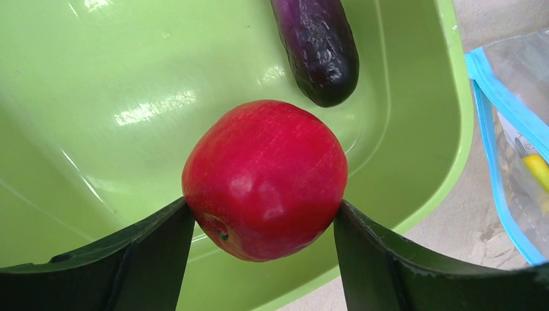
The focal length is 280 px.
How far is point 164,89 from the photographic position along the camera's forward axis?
8.04 inches

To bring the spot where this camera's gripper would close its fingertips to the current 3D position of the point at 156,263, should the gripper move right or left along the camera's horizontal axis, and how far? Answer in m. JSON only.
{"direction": "left", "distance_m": 0.035}

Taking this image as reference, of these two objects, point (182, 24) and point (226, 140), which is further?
point (182, 24)

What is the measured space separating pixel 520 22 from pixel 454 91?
14.4 centimetres

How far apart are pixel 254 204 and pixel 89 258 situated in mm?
55

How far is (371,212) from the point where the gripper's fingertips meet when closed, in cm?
8.3

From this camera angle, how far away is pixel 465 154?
0.525 feet

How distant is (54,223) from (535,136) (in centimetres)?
29.4

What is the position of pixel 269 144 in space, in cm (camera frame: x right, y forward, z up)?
(-0.3, 11.2, 0.5)

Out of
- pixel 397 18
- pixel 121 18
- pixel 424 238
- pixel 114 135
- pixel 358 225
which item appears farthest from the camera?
pixel 424 238

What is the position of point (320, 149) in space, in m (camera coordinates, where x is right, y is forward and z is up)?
(0.018, 0.121, 0.003)

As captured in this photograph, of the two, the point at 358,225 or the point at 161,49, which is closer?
the point at 358,225

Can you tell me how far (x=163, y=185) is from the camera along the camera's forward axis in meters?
0.23

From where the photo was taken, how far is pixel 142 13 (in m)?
0.19

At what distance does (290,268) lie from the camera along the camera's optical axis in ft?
0.61

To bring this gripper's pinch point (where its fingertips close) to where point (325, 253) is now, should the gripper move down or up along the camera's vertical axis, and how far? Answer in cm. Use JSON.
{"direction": "down", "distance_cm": 3.9}

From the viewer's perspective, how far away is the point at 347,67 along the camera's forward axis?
0.586ft

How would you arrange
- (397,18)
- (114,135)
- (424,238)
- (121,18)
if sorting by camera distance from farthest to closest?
(424,238)
(114,135)
(121,18)
(397,18)

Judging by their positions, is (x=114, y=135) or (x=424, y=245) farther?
(x=424, y=245)

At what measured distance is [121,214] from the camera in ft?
0.75

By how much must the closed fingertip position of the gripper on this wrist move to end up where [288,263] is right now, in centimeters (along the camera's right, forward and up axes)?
(1.4, 4.3, -4.9)

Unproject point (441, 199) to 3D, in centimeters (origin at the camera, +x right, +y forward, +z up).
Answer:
(9.8, 16.7, -2.6)

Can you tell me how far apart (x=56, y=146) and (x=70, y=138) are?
0.49 inches

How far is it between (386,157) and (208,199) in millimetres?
146

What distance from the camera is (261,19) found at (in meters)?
0.20

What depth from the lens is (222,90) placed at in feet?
0.68

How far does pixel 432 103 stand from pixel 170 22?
18.1 centimetres
